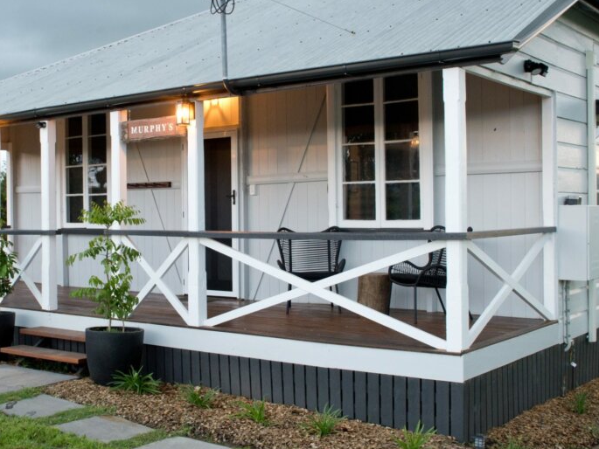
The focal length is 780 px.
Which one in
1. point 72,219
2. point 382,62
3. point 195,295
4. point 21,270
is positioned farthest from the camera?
point 72,219

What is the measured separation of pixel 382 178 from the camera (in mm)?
7238

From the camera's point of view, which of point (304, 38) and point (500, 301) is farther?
point (304, 38)

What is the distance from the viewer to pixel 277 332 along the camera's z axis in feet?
19.6

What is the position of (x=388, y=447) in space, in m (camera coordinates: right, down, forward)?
(0.53, 1.34, 4.79)

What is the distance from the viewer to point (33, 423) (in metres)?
5.11

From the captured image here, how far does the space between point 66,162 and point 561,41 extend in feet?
19.8

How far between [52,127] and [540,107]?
4.56 meters

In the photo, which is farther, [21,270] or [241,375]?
[21,270]

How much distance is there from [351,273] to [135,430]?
1.84 m

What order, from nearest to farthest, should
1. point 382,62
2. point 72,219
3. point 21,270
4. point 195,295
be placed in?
1. point 382,62
2. point 195,295
3. point 21,270
4. point 72,219

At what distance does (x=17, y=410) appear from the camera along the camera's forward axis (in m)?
5.52

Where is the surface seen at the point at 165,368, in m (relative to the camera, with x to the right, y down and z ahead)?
(-1.12, 1.20, 6.46)

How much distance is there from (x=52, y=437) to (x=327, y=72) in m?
3.07

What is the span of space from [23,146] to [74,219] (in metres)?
1.52

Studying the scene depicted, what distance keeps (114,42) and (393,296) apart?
608 centimetres

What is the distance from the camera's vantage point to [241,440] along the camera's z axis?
4.92 m

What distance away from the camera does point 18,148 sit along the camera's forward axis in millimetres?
10481

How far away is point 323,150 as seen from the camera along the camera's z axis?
7.64m

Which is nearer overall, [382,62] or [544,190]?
[382,62]

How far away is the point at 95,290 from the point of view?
6177 millimetres

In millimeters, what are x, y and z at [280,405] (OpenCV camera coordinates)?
(-146, 1318, 5706)

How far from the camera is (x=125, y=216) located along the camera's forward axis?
252 inches
